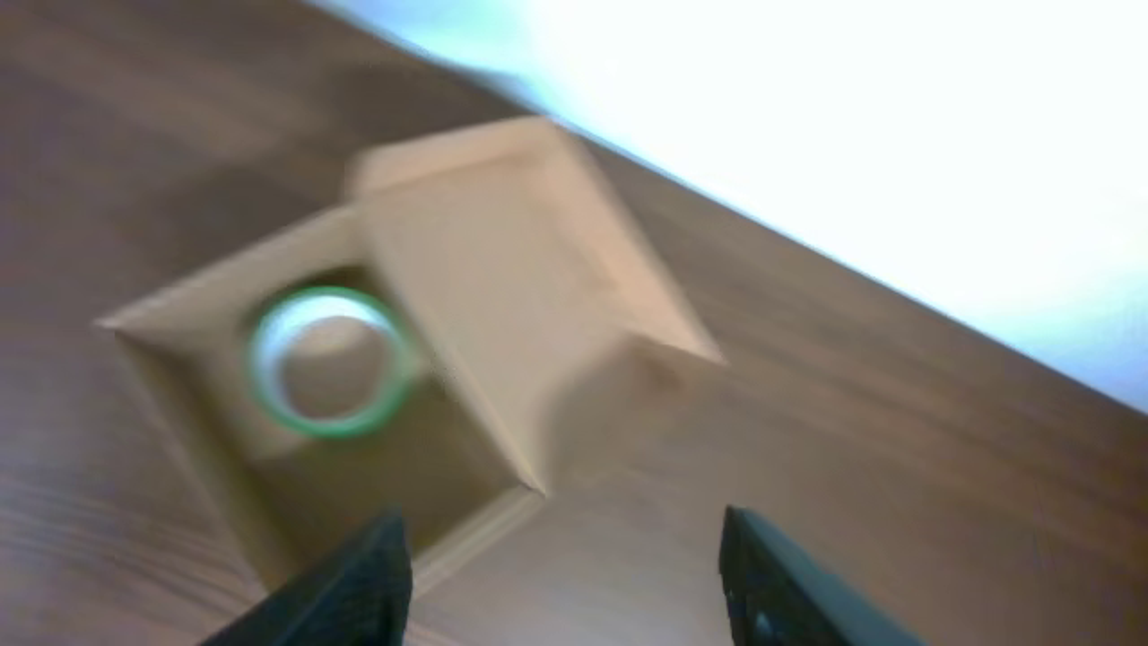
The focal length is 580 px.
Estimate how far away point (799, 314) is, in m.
0.495
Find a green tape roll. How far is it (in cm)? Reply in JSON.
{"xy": [313, 305], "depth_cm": 36.9}
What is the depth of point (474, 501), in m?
0.399
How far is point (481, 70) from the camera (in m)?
0.469
